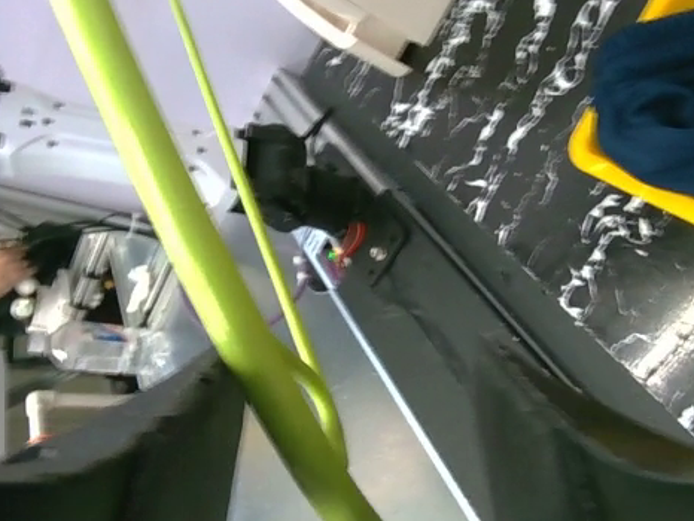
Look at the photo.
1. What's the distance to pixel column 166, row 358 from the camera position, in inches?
Approximately 36.8 in
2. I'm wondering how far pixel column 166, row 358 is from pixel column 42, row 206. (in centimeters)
Approximately 29.8 cm
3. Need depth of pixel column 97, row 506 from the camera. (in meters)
Approximately 0.067 m
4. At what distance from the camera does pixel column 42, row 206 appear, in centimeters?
Approximately 78.2 cm
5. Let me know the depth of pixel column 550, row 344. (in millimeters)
Approximately 425 mm
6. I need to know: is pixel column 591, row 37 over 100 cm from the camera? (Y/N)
N
